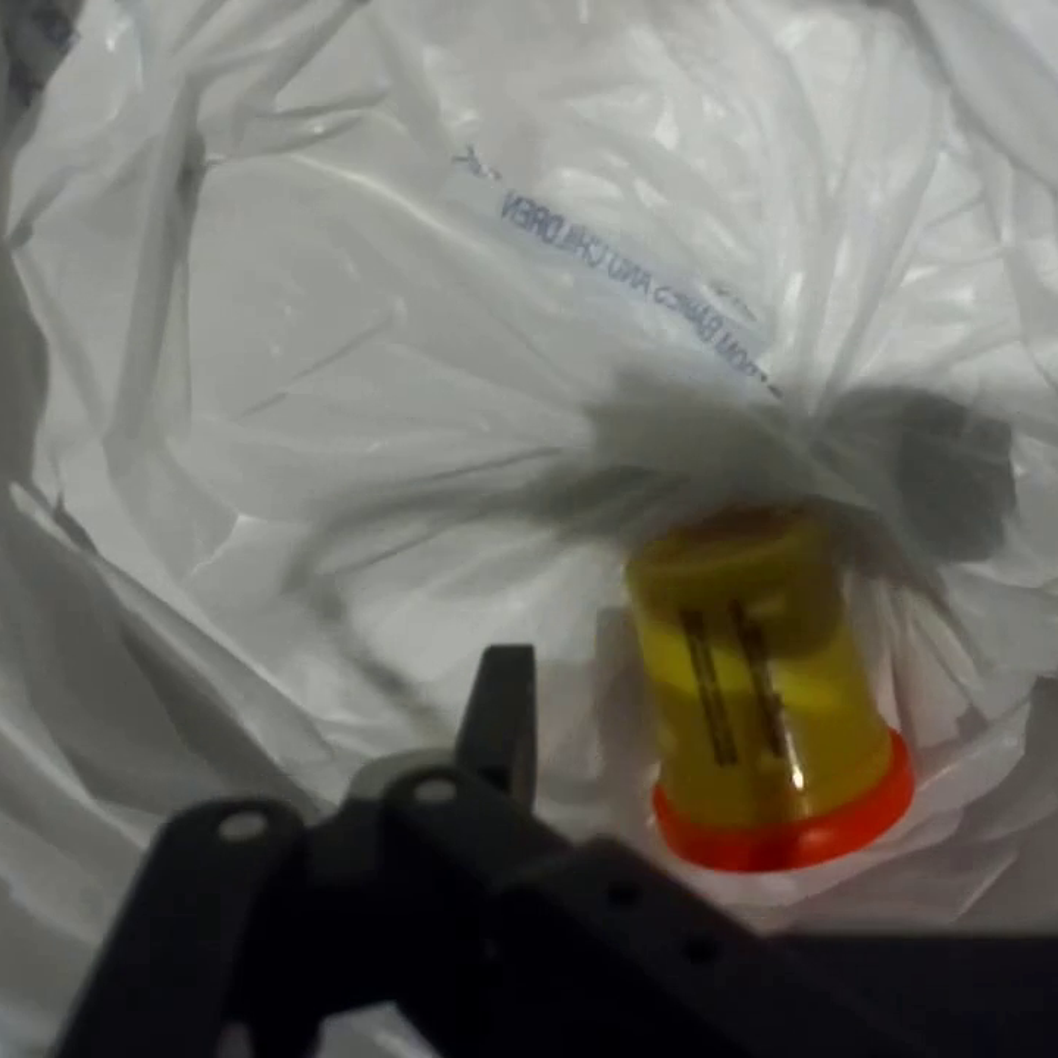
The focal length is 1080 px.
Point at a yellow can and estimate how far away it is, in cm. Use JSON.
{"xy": [786, 776], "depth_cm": 19.5}
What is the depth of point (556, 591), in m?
0.225
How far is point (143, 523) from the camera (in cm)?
22.5
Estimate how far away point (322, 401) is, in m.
0.213
